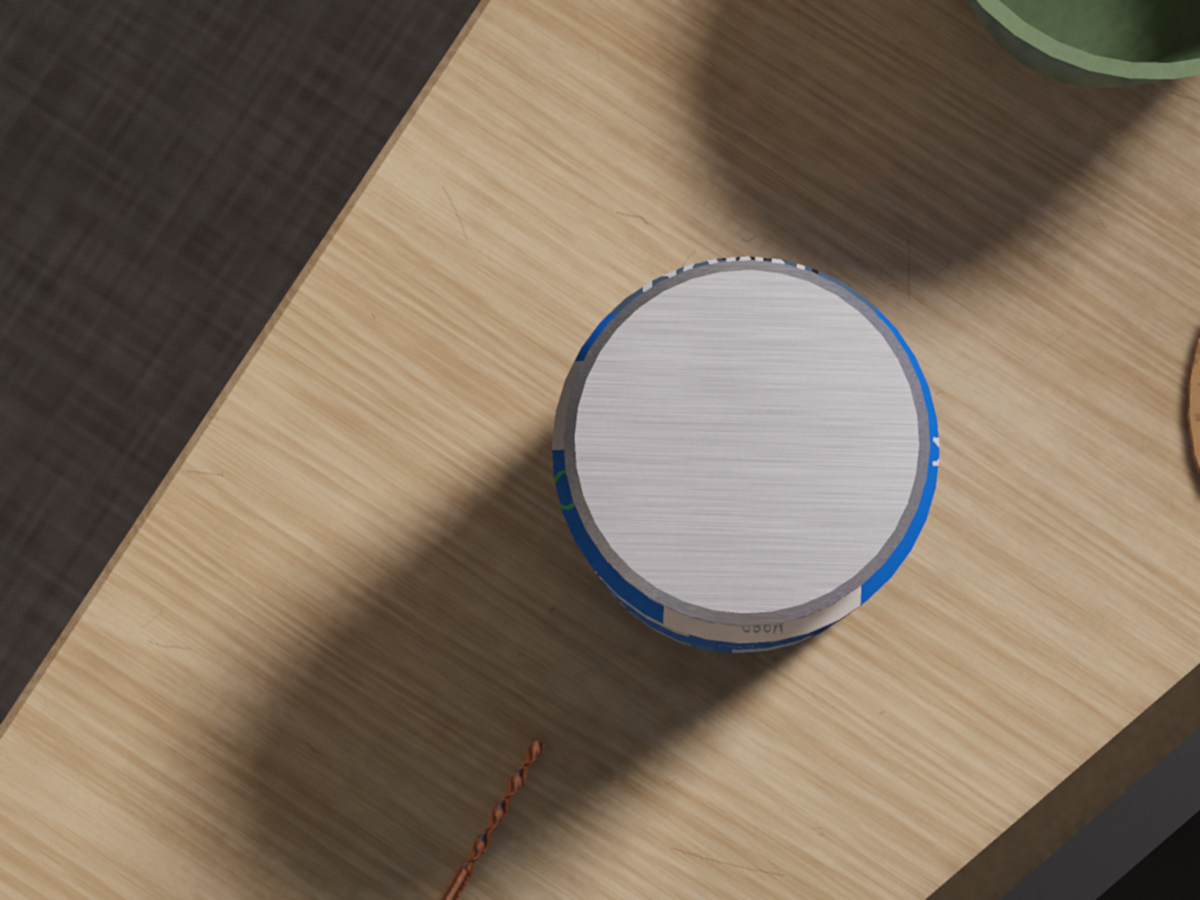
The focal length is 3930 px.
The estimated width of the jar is 0.07 m.
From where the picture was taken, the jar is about 0.67 m away.
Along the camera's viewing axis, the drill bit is 0.80 m out.
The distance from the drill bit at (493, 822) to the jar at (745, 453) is 0.16 m.
